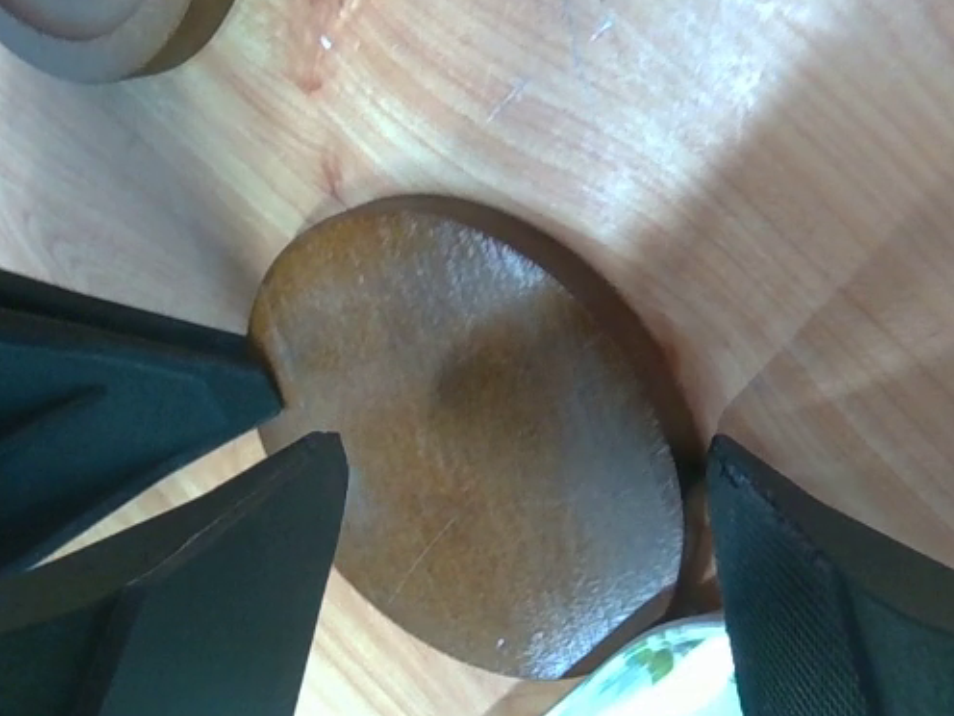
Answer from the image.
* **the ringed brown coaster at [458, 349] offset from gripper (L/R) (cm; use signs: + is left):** 1
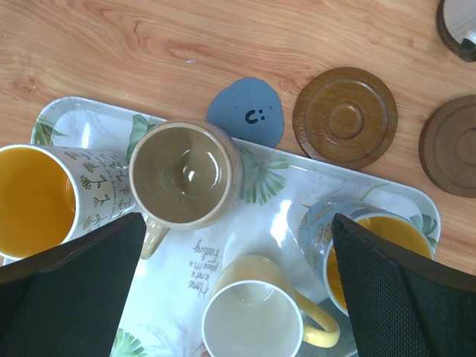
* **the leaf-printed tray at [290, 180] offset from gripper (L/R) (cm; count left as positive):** -5
